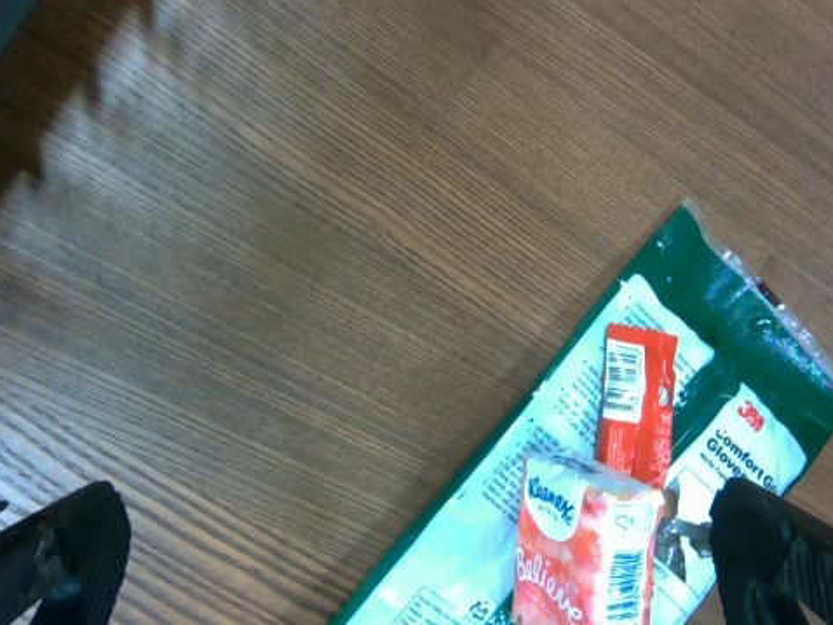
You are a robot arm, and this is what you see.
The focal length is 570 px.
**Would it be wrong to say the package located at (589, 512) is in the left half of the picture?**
yes

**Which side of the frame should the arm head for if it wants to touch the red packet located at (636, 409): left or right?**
right

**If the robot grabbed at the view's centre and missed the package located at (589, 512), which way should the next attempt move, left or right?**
right

